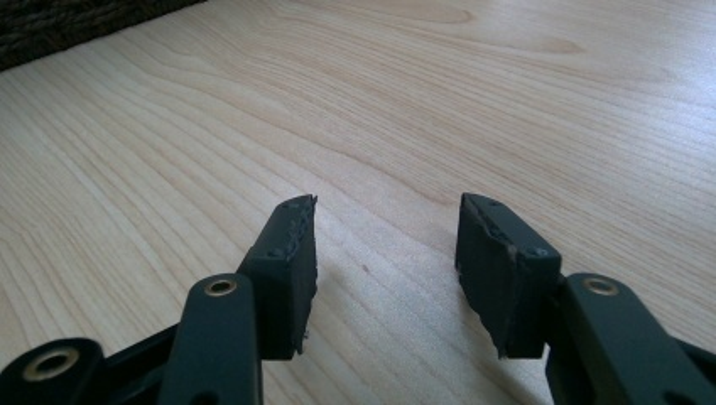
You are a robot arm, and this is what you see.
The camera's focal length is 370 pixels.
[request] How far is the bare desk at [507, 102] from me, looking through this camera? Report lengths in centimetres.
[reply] The camera is 14.3 centimetres from the bare desk at [507, 102].
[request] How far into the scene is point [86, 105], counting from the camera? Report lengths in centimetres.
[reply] Approximately 18.7 centimetres.
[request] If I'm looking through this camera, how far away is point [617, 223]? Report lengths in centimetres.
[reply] Close to 11.0 centimetres.
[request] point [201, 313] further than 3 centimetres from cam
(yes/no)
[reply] yes
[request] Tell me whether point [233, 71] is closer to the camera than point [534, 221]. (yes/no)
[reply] no
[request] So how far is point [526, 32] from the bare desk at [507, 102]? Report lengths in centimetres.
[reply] Close to 4.6 centimetres.
